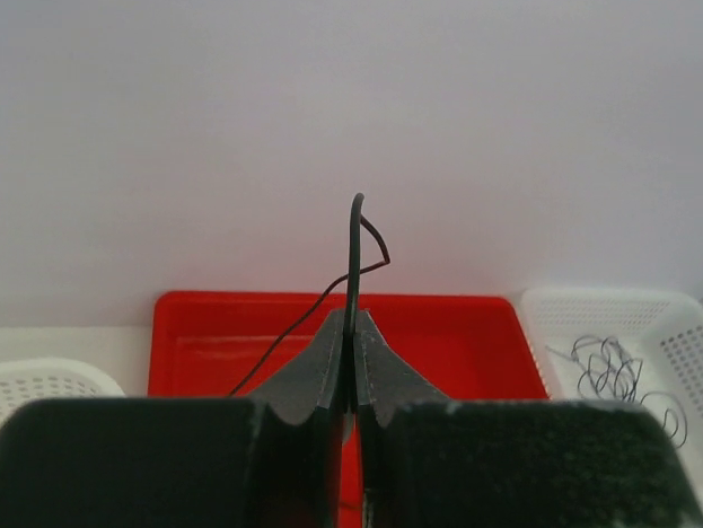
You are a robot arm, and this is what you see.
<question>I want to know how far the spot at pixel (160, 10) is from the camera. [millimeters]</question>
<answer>The z-distance from the camera to the spot at pixel (160, 10) is 244 millimeters.</answer>
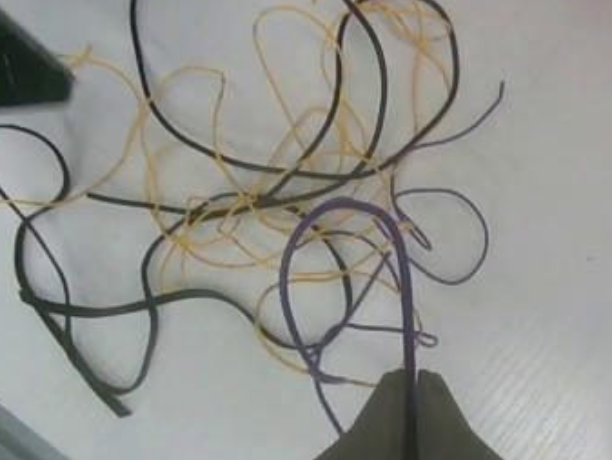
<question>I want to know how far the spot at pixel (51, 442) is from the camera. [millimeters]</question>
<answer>The z-distance from the camera to the spot at pixel (51, 442) is 404 millimeters.</answer>
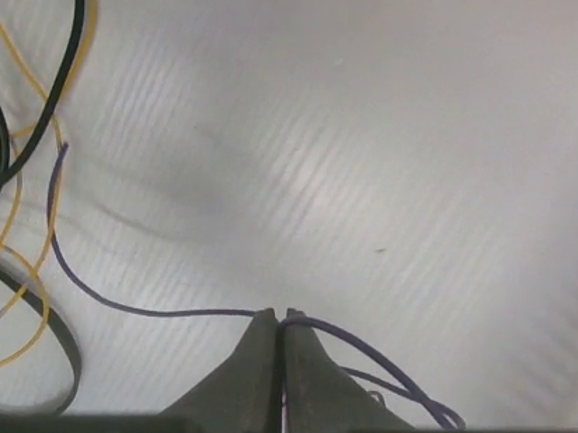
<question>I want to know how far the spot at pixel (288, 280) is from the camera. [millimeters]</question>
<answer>The z-distance from the camera to the spot at pixel (288, 280) is 224 millimeters.</answer>
